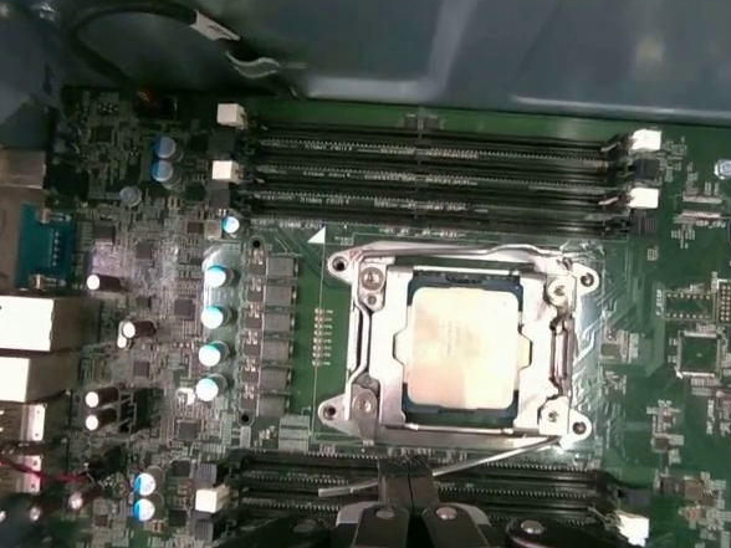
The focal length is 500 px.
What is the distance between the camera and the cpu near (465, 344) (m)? 0.177 metres
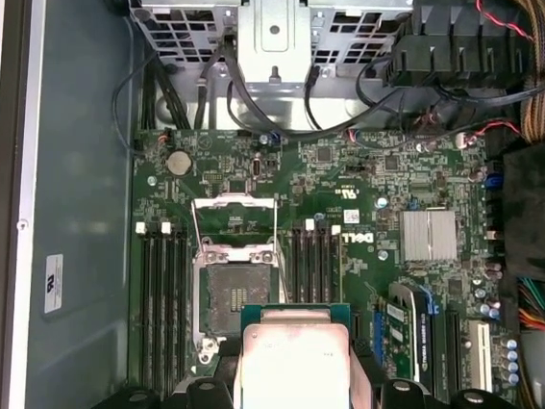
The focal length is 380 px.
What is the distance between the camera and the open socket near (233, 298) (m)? 0.314 metres
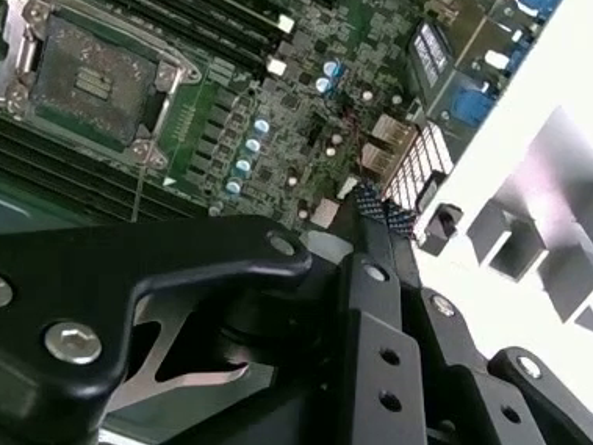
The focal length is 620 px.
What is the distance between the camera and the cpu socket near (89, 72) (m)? 0.346 metres
